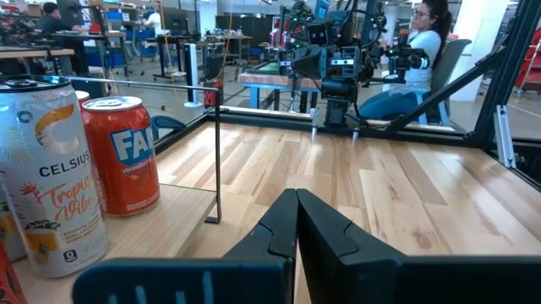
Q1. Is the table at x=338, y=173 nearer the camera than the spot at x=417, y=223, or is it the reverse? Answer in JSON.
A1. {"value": "spot at x=417, y=223"}

